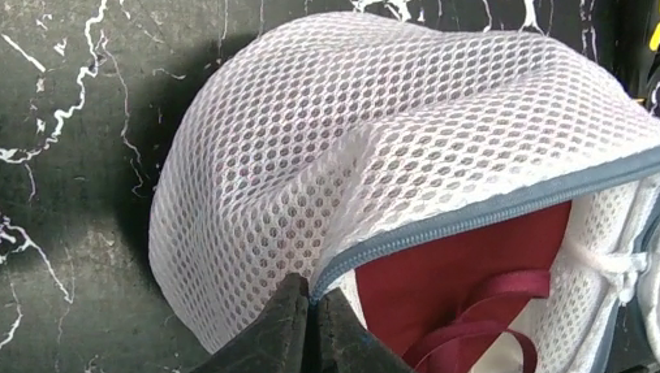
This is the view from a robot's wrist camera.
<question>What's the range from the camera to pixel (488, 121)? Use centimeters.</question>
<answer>14.4 cm</answer>
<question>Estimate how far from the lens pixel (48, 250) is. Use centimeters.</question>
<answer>21.1 cm</answer>
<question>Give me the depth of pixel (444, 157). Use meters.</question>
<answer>0.136 m</answer>
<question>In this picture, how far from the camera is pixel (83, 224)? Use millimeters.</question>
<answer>217 mm</answer>
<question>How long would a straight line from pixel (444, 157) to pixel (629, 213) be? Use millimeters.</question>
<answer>110 mm</answer>
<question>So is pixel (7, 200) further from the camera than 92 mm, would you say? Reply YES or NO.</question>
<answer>YES</answer>
